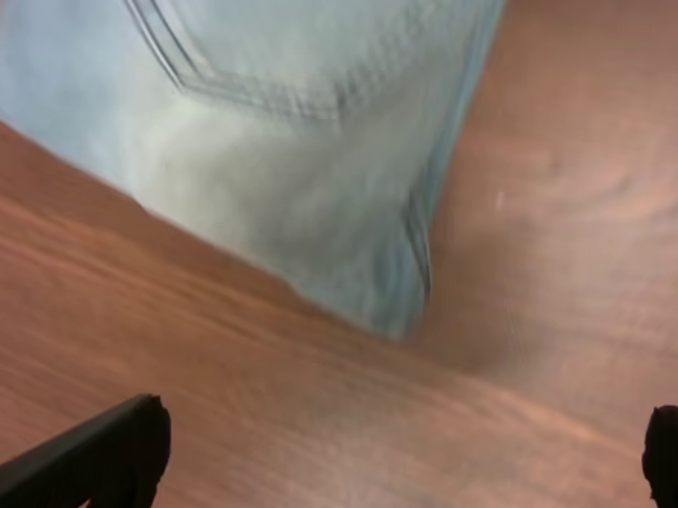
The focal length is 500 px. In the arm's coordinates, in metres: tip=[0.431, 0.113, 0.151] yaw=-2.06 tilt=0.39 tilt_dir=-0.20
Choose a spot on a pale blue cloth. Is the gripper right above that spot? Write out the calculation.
Pale blue cloth: at (284, 55)
Where the gripper would land: (445, 289)
Error right in the picture ~ -0.084 m
Error up in the picture ~ 0.119 m
Picture right, in the arm's axes = (cos(yaw), sin(yaw)) = (cos(-2.06), sin(-2.06)) = (-0.470, -0.883)
Picture up, in the arm's axes = (-sin(yaw), cos(yaw)) = (0.883, -0.470)
Move = error right * picture right + error up * picture up = -0.084 * (-0.470, -0.883) + 0.119 * (0.883, -0.470) = (0.145, 0.018) m
New position = tip + move = (0.431, 0.113) + (0.145, 0.018) = (0.576, 0.131) m
Length of the move = sqrt(0.145**2 + 0.018**2) = 0.146 m
Lined up (within 0.02 m)? 0.146 >= 0.02, so no
